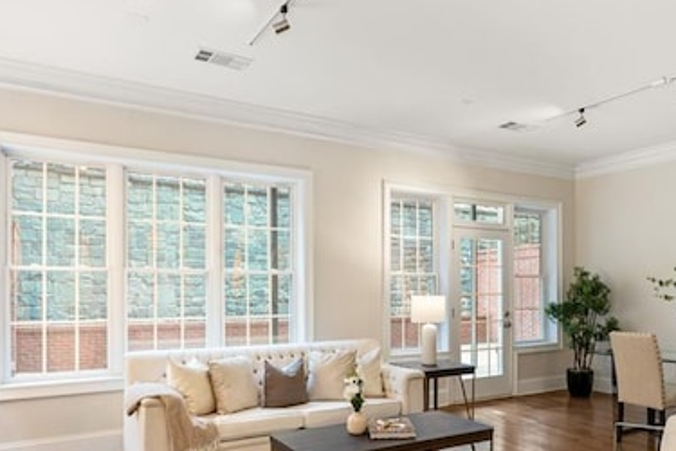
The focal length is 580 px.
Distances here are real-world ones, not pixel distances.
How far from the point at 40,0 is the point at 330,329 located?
3.35m

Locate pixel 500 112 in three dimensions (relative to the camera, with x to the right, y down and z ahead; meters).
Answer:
(1.49, -1.02, 5.27)

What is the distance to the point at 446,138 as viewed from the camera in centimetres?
616

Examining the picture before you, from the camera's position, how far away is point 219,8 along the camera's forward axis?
3515 millimetres

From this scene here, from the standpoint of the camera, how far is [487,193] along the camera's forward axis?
6.62m

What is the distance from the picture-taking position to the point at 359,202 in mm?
5794

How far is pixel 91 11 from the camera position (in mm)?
3614

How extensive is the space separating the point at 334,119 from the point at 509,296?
2968 mm

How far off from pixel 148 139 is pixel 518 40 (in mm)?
2958

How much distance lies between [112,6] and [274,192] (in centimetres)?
232

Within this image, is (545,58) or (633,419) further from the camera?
(633,419)

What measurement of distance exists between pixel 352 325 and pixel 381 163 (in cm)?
168

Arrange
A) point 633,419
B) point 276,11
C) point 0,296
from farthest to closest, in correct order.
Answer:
point 633,419 > point 0,296 > point 276,11

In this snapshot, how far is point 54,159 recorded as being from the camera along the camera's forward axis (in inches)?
184

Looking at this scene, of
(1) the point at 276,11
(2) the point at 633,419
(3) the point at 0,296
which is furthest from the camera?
(2) the point at 633,419

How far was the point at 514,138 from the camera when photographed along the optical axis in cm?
607

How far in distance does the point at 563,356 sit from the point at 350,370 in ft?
12.2

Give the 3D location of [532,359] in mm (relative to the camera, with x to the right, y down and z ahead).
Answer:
(2403, 1653, 6771)

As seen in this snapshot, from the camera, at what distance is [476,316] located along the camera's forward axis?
256 inches

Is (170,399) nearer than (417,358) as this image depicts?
Yes

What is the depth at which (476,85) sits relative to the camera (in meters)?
4.64

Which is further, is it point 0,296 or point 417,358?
point 417,358

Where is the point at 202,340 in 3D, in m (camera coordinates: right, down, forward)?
(-1.17, 1.01, 5.10)
